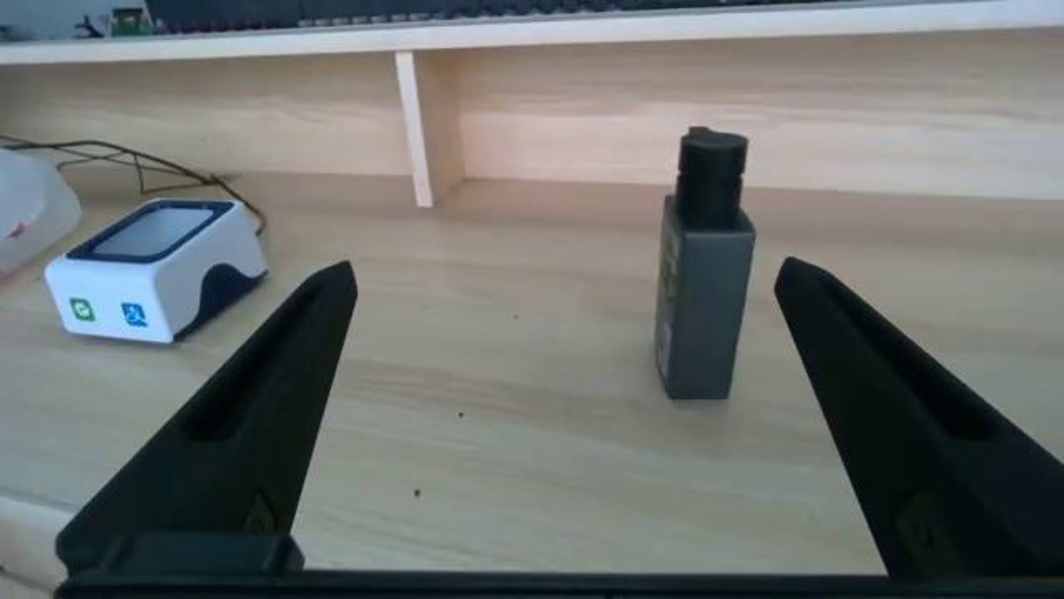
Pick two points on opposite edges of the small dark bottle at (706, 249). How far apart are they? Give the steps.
Physical size ≈ 14.0 cm
Edge pixels: (694, 398), (716, 131)
Size in pixels = sqrt((716 - 694)^2 + (398 - 131)^2) = 268 px
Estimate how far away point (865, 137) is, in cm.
52.1
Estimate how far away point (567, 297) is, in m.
0.41
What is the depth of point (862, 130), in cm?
51.9
